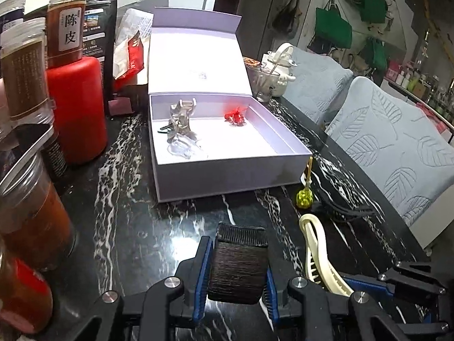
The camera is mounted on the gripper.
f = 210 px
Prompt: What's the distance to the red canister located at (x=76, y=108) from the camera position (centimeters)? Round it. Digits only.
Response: 20

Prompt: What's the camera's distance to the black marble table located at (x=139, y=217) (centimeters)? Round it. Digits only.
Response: 22

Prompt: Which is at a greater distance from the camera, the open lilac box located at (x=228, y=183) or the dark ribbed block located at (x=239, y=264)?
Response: open lilac box

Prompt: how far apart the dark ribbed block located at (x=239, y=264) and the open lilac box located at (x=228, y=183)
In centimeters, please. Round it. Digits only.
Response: 19

